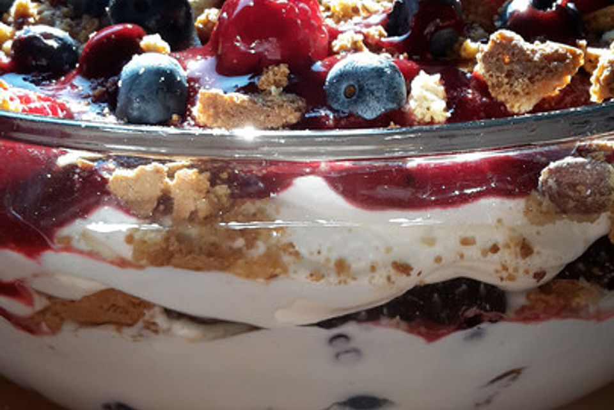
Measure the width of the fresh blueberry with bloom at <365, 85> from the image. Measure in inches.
Roughly 0.6 inches.

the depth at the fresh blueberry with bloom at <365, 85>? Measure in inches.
Roughly 10.2 inches.

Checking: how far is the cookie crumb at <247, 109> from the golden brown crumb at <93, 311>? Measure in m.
Roughly 0.048 metres.

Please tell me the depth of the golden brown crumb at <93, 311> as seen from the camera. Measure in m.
Roughly 0.239 metres.

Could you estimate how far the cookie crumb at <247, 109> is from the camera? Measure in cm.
Roughly 25.8 centimetres.

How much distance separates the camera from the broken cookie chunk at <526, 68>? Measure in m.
Roughly 0.267 metres.

